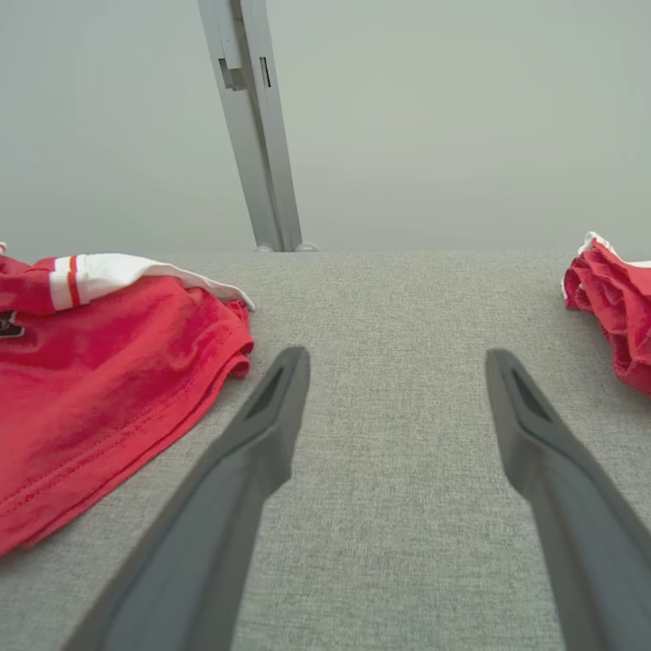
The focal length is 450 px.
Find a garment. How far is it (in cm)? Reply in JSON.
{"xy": [9, 378], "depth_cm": 23.1}
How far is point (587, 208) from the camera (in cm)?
67.4
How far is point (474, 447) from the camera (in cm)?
21.3
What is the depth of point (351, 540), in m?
0.18
